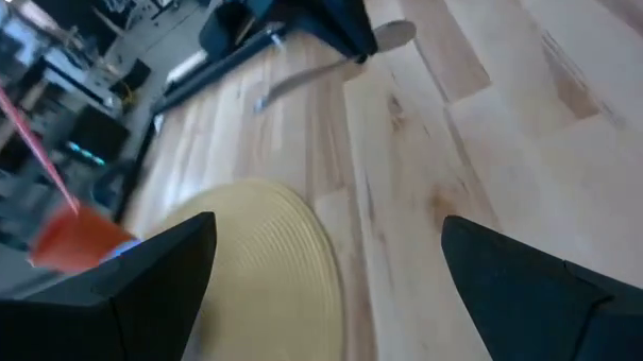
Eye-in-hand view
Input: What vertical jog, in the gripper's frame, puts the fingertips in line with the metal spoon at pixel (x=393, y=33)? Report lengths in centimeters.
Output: up 6.7
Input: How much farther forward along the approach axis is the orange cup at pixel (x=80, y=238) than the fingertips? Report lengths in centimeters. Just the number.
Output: 22.9
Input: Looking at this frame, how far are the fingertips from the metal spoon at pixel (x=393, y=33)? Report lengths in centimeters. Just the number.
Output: 20.7
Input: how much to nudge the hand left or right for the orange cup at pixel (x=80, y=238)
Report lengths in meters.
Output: left 0.258
